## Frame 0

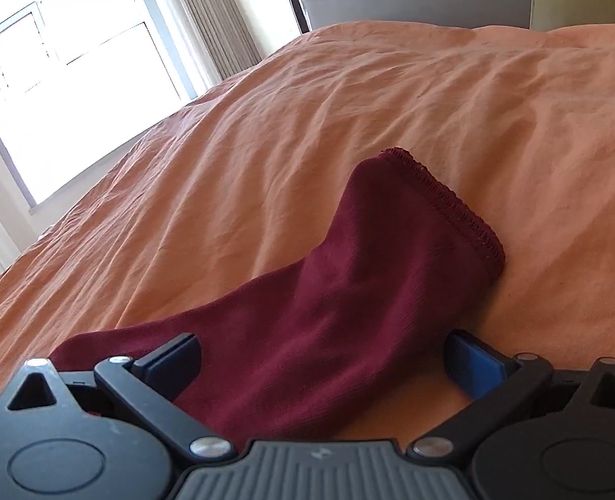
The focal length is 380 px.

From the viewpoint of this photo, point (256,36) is 225.3 centimetres away.
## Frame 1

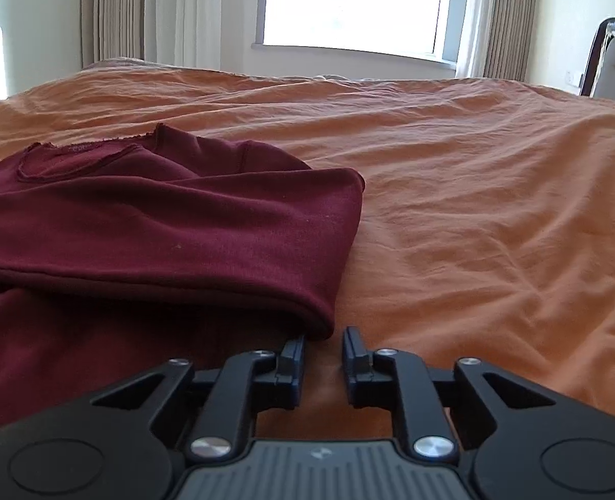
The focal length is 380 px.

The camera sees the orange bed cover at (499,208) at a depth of 28.0 centimetres.
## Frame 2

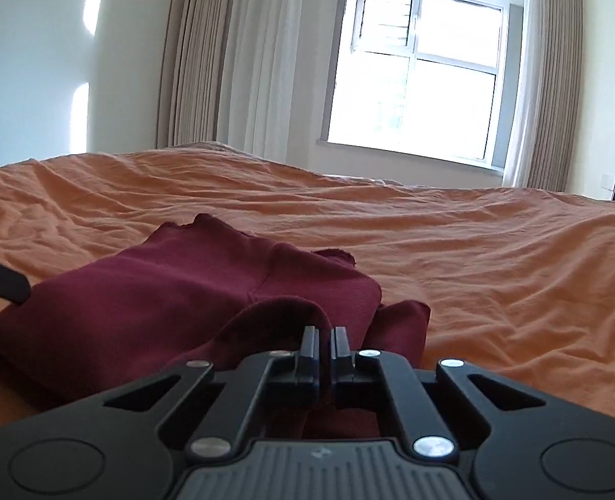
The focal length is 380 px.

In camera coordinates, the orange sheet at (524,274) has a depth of 42.1 centimetres.
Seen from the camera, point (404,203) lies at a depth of 75.5 centimetres.
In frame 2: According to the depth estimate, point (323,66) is 263.5 centimetres from the camera.
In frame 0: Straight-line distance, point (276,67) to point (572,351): 39.4 centimetres.
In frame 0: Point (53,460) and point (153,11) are 328.7 centimetres apart.
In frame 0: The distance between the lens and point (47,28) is 219.6 centimetres.
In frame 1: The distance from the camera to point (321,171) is 25.9 centimetres.
